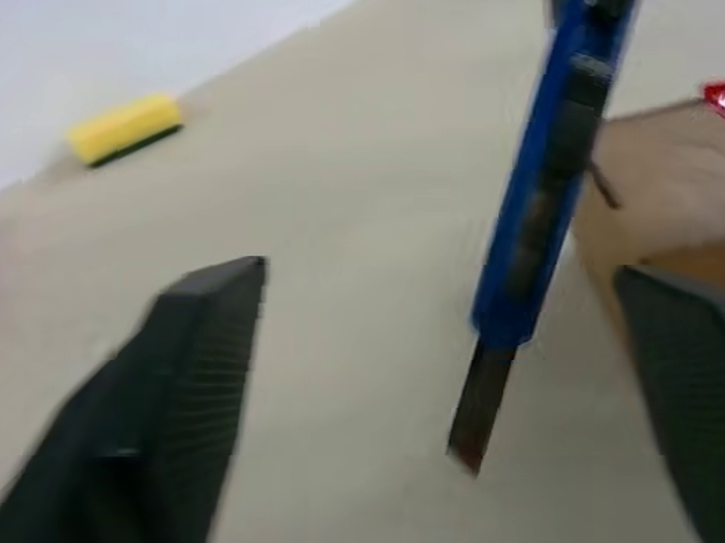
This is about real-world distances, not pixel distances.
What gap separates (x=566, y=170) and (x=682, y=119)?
14.2 centimetres

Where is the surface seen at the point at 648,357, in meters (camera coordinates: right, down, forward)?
(0.045, 0.014, 0.090)

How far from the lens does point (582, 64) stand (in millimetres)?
105

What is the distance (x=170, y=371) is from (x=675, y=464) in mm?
69

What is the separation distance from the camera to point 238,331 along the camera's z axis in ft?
0.286

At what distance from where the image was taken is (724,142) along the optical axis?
0.193m

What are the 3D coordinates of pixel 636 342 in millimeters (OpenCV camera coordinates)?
(45, 12, 95)

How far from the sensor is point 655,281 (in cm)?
8.8

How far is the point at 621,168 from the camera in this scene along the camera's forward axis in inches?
7.83

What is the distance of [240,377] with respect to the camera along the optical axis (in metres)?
0.088

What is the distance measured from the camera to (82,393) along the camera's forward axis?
67 millimetres

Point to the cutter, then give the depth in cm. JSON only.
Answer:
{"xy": [545, 182], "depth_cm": 10.8}

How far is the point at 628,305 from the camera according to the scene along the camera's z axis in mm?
97

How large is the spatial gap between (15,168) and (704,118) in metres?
0.568
